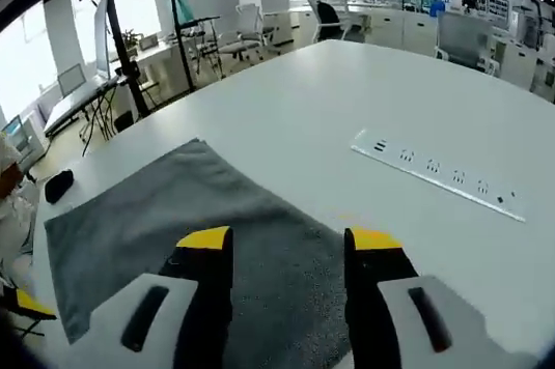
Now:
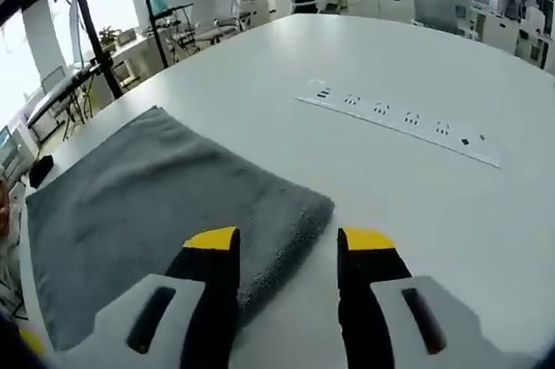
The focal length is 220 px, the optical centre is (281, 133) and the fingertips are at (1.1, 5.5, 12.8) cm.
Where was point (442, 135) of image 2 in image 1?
[482, 193]
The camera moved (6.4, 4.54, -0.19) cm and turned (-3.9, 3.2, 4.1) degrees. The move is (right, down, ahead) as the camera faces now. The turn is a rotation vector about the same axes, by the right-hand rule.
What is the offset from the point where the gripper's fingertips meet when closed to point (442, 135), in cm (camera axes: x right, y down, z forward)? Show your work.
Same point in image 1: (482, 193)
Lens distortion: too large to triangulate
Estimated depth ≈ 20.3 cm
Right of the camera ≈ 18.4 cm
Down from the camera ≈ 0.3 cm
Offset = (right, down, depth) - fingertips = (18.4, 0.3, 20.3) - (1.1, 5.5, 12.8) = (17.3, -5.2, 7.5) cm
Between the fingers? no
